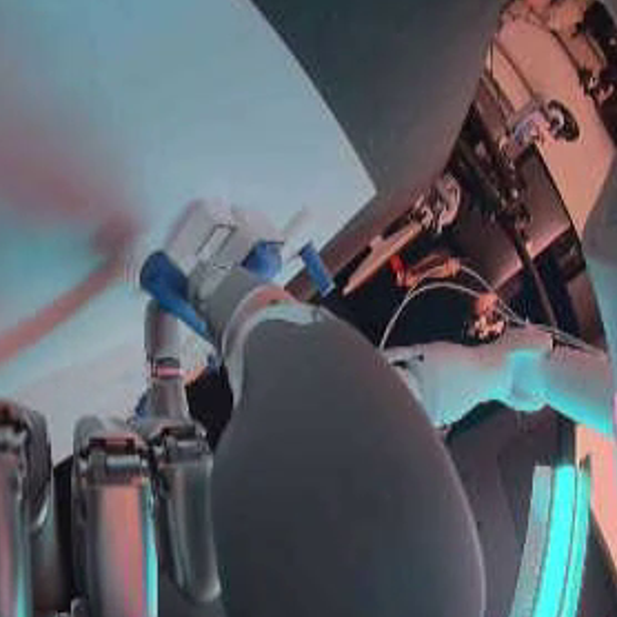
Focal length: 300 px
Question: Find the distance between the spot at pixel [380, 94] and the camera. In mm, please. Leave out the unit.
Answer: 182

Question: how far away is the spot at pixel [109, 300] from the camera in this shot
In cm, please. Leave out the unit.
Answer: 12.9

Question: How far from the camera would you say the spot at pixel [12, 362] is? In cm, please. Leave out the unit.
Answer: 9.0

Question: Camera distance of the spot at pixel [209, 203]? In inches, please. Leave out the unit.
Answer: 5.5

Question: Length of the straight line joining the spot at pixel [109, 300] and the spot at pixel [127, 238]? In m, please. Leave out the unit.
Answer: 0.037

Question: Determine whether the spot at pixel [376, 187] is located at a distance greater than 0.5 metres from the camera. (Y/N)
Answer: N

